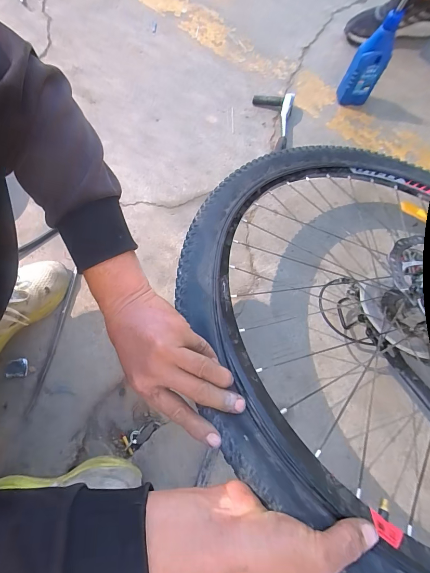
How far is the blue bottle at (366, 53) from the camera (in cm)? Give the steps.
Edge pixels: (399, 10), (344, 106)
True size ≈ 25.1 cm
Apparent size = √((399 − 344)² + (106 − 10)²) = 111 px
Focal length ≈ 300 px
Depth = focal length × true size ÷ apparent size = 300 × 25.1 ÷ 111 = 67.8 cm
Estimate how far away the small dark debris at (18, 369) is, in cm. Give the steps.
Edge pixels: (5, 369), (28, 369)
True size ≈ 4.4 cm
Apparent size = 28 − 5 = 23 px
Depth = focal length × true size ÷ apparent size = 300 × 4.4 ÷ 23 = 57.4 cm
